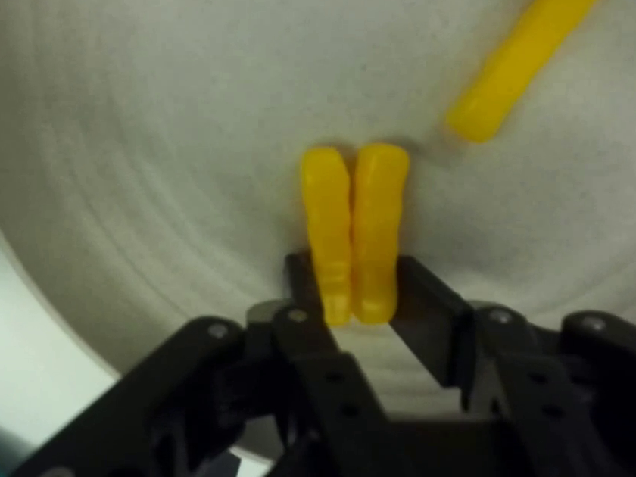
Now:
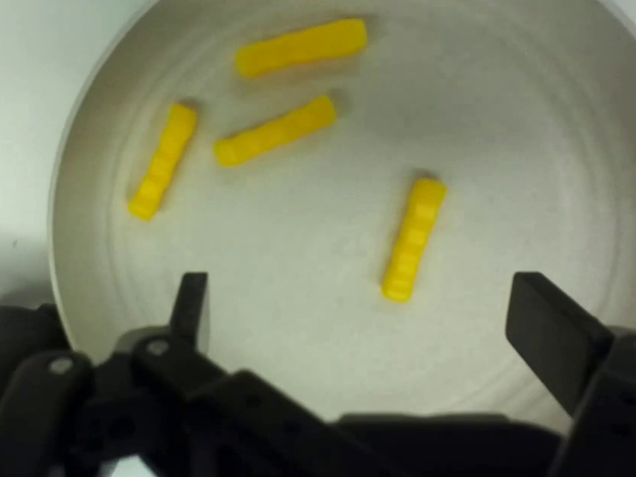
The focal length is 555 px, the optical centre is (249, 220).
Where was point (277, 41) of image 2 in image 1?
out of view
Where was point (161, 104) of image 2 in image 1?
out of view
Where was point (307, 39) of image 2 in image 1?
out of view
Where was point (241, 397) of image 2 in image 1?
on the gripper
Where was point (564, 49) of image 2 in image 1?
out of view
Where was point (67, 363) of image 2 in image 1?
on the gripper
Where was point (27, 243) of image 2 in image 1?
out of view
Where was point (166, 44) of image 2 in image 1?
out of view
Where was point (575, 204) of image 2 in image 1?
out of view
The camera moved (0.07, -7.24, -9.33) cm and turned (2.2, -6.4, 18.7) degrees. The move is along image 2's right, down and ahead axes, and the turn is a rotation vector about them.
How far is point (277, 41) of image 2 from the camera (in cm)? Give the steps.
Match in image 1: out of view, so can't triangulate
Estimated depth ≈ 22.2 cm
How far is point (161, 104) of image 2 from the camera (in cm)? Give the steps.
Match in image 1: out of view, so can't triangulate
Estimated depth ≈ 23.9 cm
